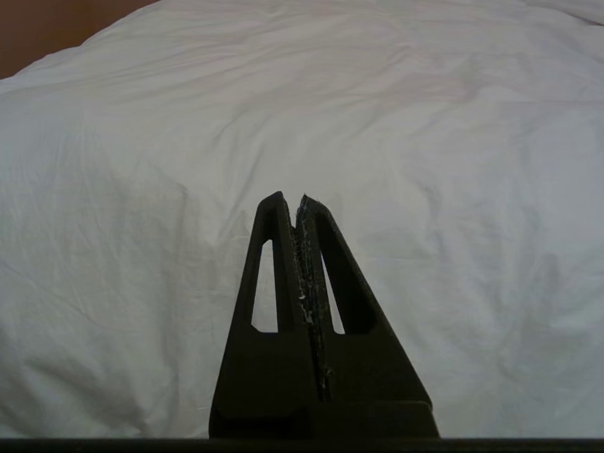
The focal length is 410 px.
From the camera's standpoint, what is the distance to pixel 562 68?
0.696m

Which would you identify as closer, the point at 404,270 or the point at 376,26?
the point at 404,270

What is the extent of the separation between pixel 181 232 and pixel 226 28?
0.610 m

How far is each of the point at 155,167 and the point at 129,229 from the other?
2.65 inches

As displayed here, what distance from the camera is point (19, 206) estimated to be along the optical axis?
15.15 inches

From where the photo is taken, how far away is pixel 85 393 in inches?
15.45

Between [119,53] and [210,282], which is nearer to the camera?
[210,282]

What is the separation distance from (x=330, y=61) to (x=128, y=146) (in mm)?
383

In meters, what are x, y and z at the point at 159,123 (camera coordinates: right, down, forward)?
(-0.159, -0.115, 0.438)

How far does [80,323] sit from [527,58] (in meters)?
0.804

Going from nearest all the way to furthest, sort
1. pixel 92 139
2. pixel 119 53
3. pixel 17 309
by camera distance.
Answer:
1. pixel 17 309
2. pixel 92 139
3. pixel 119 53

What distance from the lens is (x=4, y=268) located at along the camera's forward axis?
376mm

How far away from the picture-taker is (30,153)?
0.402 meters

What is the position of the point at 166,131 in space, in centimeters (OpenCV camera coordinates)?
(-14.8, -10.3, 42.9)

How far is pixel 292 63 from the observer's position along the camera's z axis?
25.33 inches

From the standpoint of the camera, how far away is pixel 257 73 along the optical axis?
593 mm

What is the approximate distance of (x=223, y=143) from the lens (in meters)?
0.428

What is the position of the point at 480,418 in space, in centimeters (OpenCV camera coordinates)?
(17.8, 19.3, 42.1)

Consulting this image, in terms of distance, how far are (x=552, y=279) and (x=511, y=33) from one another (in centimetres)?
72.4

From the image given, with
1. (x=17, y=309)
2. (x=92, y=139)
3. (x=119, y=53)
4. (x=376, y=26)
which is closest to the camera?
(x=17, y=309)

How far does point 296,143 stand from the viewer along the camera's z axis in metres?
0.422

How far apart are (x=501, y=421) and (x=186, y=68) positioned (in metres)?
0.596

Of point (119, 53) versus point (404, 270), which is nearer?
point (404, 270)
